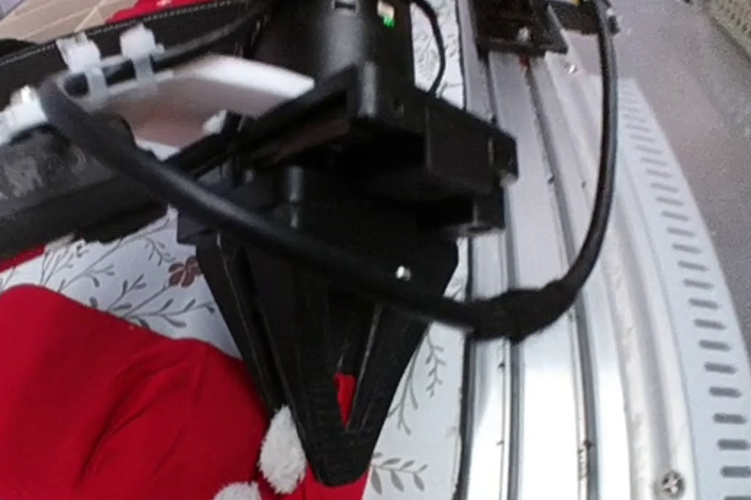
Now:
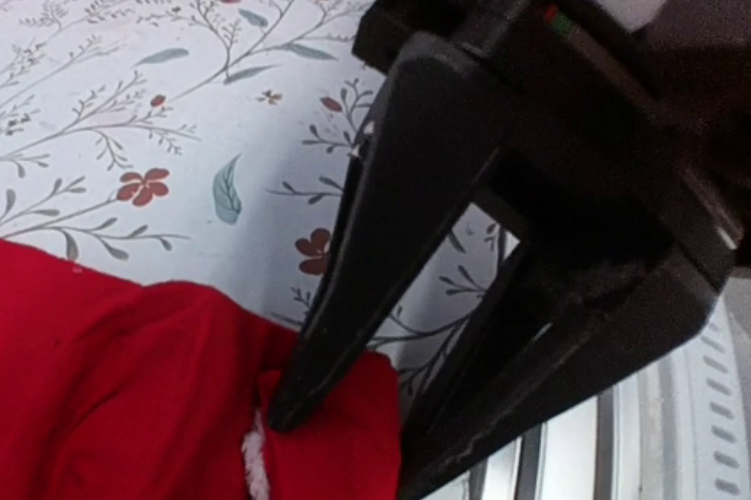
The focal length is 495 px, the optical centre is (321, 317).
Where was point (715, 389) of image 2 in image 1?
[700, 306]
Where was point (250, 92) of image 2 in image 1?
hidden
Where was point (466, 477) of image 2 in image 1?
[456, 428]
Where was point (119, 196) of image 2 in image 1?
[171, 282]
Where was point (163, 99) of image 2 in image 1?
hidden
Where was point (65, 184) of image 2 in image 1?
[131, 283]
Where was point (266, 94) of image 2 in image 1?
hidden
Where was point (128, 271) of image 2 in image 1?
[189, 335]
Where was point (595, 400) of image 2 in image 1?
[569, 344]
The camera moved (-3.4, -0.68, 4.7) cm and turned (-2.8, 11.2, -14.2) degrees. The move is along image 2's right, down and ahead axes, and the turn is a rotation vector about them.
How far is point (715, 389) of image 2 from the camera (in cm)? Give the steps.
Same point in image 1: (700, 306)
Lens distortion: too large to triangulate
Depth ≈ 15.7 cm
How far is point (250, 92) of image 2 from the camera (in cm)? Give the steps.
Same point in image 1: hidden, so can't triangulate
Depth ≈ 18.6 cm
